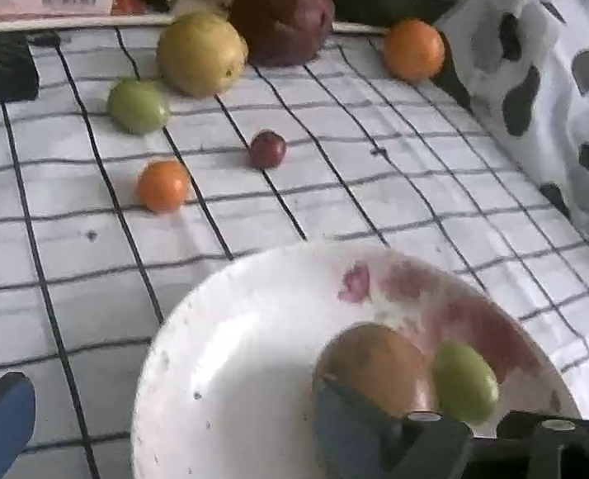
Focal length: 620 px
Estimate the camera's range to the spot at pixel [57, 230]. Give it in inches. 11.0
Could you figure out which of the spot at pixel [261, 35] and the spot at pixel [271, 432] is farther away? spot at pixel [261, 35]
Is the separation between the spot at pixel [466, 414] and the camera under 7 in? no
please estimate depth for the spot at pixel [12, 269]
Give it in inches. 10.1
